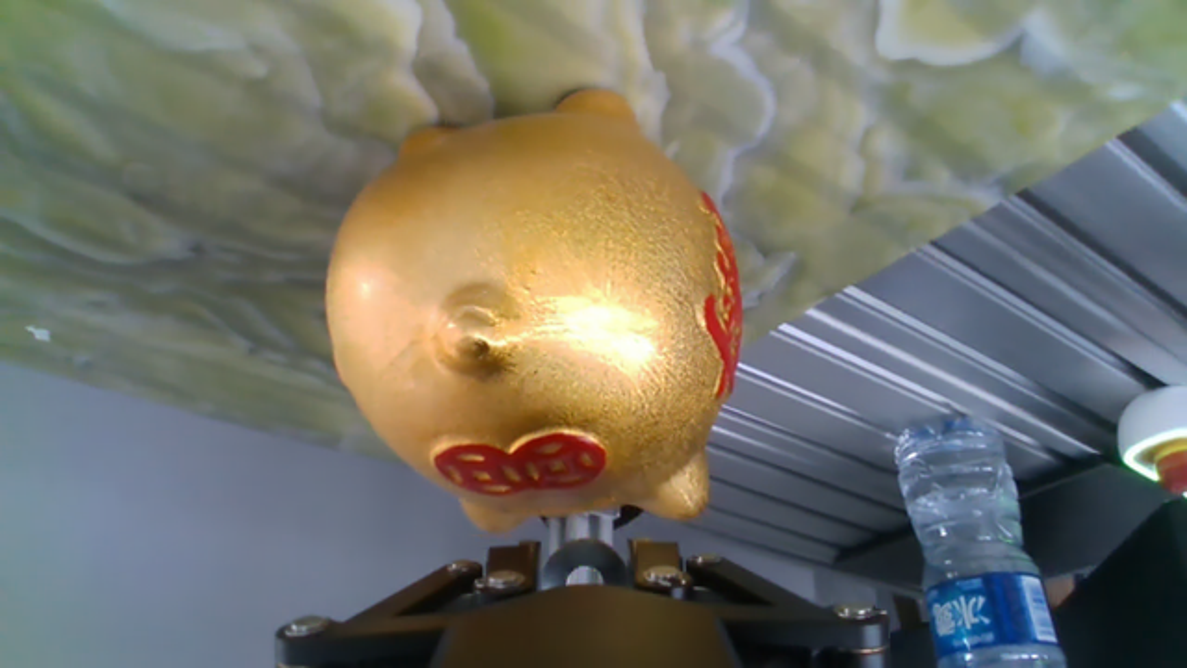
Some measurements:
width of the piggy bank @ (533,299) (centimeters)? 12.4 cm
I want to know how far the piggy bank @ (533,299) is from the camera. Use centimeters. 21.4 cm
